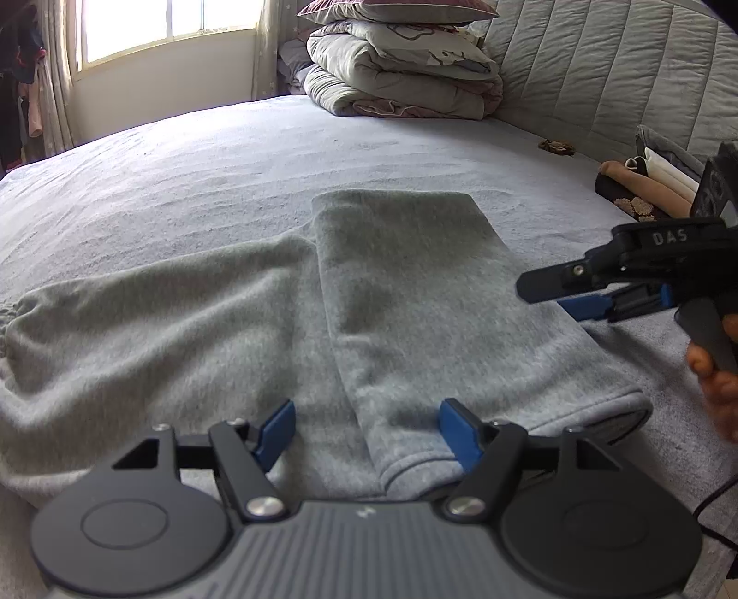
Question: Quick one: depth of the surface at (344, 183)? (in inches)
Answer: Approx. 16.0 in

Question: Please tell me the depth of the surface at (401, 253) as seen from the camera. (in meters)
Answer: Approx. 0.236 m

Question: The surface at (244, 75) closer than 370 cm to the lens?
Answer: Yes

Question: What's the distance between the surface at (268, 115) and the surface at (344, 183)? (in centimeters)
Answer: Approx. 67.6 cm

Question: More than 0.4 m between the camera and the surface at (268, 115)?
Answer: Yes

